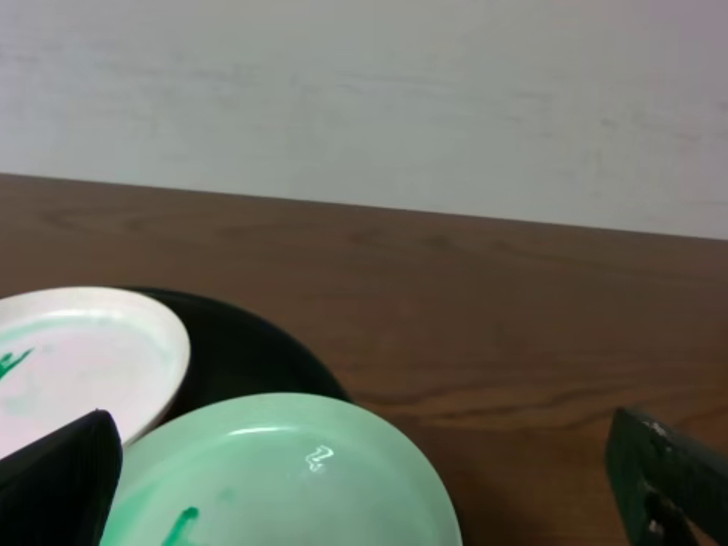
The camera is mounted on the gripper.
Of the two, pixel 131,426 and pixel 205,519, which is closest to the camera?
pixel 205,519
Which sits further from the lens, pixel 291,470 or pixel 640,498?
pixel 291,470
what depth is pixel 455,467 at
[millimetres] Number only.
287
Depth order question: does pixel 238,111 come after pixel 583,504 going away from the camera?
Yes.
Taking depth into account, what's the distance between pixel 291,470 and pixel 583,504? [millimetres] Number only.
162
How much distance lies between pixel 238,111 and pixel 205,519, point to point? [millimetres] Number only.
443
